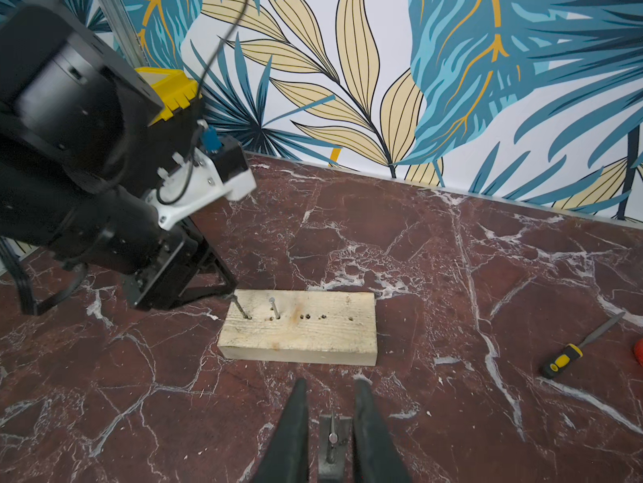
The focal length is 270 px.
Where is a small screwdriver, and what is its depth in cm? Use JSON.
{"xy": [559, 363], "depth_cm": 33.3}
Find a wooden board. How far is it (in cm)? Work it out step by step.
Pixel: (312, 334)
Edges: (223, 325), (375, 329)
Span in the image = sqrt((375 - 223)**2 + (329 - 325)**2) = 152 px
Real span ~ 20.1 cm
Depth = focal length * real span / span in the image = 270 * 20.1 / 152 = 35.7 cm
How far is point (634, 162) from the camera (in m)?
0.465
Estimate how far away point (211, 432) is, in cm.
31.7
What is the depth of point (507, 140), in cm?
51.5
